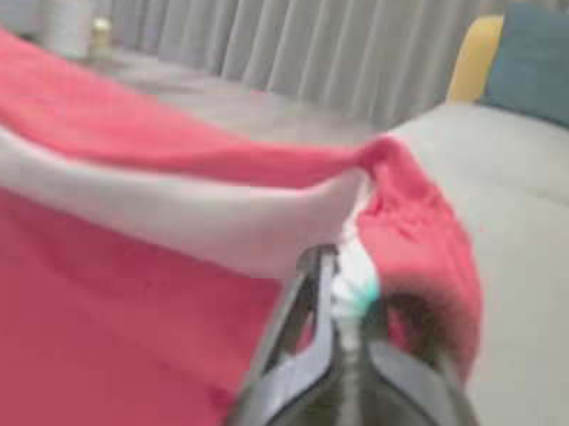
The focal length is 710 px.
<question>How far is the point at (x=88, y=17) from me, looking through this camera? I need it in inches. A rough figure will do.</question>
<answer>Roughly 134 in from the viewpoint.</answer>
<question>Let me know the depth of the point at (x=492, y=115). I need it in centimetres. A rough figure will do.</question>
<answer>It's 231 cm away.</answer>
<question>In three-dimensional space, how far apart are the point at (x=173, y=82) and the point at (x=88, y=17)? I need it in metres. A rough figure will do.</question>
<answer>They're about 0.48 m apart.</answer>
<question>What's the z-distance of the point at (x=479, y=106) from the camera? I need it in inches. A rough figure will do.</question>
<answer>It's about 100 in away.</answer>
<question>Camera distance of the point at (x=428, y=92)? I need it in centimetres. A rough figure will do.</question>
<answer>It's 356 cm away.</answer>
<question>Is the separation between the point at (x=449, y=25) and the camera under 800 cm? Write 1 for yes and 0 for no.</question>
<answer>1</answer>
